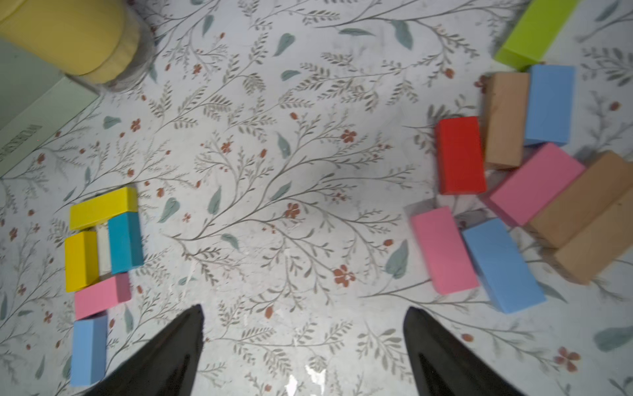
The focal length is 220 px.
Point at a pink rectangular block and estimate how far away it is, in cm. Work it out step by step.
Pixel: (108, 293)
Opposite edges: (75, 307), (129, 284)
Size in the image = √((129 - 75)² + (307 - 284)²) = 59 px
Real size ≈ 6.6 cm
Depth = focal length × real size / size in the image = 220 × 6.6 / 59 = 24.6 cm
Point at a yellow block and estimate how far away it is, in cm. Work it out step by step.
Pixel: (93, 212)
Opposite edges: (98, 196), (107, 220)
Size in the image = √((107 - 98)² + (220 - 196)²) = 26 px
Real size ≈ 3.2 cm
Depth = focal length × real size / size in the image = 220 × 3.2 / 26 = 27.1 cm
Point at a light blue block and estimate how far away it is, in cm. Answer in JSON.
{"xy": [506, 278], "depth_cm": 16.3}
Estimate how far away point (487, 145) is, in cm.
18.1
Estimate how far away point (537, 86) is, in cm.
17.8
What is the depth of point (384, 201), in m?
0.21
